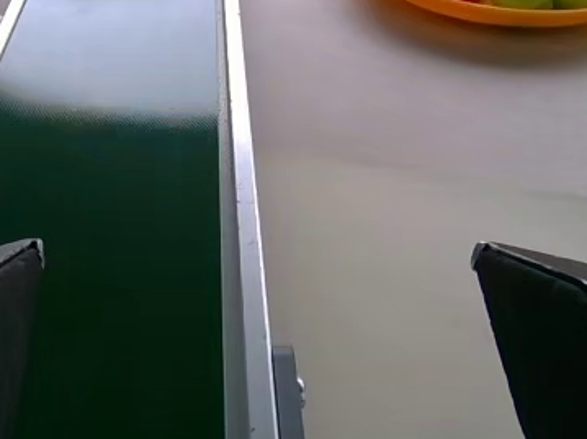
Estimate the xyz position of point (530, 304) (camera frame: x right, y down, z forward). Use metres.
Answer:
(0.032, 0.012, 0.092)

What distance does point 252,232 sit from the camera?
0.16 meters

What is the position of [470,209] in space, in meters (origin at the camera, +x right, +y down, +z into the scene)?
(0.068, -0.004, 0.264)

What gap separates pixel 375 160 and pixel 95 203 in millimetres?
147

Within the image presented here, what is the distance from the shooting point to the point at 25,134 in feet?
0.62

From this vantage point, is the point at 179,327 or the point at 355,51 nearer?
the point at 179,327

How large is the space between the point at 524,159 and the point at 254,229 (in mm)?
171

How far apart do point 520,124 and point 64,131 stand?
0.700 feet

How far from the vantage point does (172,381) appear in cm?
13.2

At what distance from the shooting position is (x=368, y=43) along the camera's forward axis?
1.220ft

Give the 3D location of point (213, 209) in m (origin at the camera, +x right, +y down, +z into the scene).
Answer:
(-0.021, -0.003, 0.168)

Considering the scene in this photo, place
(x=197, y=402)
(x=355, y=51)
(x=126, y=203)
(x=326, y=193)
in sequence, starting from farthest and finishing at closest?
(x=355, y=51), (x=326, y=193), (x=126, y=203), (x=197, y=402)

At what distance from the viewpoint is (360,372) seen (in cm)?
20.1

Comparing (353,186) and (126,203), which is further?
(353,186)

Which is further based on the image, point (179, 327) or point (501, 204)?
point (501, 204)

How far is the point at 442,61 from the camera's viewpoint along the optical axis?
0.36 metres

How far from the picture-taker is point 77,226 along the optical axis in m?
0.16

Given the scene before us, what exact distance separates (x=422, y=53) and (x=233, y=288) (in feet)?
0.84

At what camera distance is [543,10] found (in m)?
0.37

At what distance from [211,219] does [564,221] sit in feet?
0.52

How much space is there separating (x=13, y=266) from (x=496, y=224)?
0.21 metres

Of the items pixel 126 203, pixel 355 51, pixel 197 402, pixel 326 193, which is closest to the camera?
pixel 197 402

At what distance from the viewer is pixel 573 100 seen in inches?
13.13
